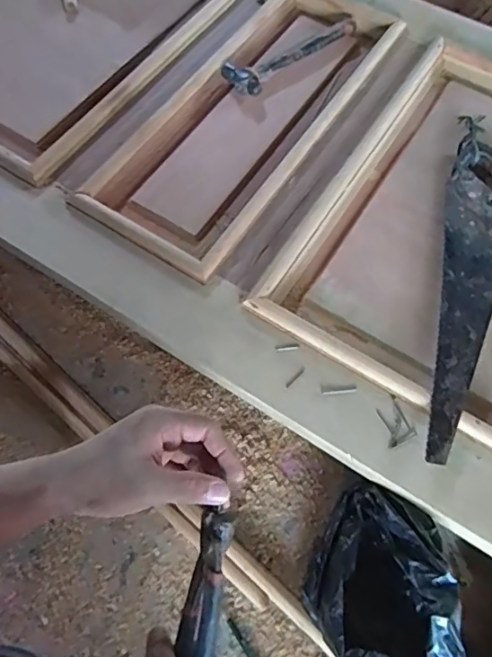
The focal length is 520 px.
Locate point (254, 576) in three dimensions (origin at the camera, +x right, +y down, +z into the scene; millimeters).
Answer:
(10, 276, 586)

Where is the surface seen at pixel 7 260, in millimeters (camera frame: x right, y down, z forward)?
(-350, -101, 769)

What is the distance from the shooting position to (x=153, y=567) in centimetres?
60.0

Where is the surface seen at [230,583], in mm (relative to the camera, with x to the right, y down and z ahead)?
(-17, 283, 585)

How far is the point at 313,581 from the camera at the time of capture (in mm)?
567

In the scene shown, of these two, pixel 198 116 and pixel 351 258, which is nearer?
pixel 351 258

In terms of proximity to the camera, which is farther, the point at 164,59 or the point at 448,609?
the point at 164,59

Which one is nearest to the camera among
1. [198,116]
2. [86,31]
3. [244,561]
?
[244,561]

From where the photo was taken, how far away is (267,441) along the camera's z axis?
0.654 metres

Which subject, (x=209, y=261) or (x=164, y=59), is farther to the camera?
(x=164, y=59)

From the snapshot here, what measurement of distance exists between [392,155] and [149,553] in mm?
626

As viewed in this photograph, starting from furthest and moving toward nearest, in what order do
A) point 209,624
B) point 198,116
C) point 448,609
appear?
1. point 198,116
2. point 448,609
3. point 209,624

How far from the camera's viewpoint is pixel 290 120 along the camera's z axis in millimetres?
780

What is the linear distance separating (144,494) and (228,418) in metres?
0.273

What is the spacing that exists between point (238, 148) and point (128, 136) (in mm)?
158

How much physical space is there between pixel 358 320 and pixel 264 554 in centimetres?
29.5

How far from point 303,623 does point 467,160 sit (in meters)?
0.631

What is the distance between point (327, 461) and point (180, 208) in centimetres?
38.9

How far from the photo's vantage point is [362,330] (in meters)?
0.627

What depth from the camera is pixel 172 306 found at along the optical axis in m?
0.636

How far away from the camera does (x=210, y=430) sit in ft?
1.434

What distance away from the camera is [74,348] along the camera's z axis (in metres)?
0.711

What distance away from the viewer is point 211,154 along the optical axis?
0.750 m
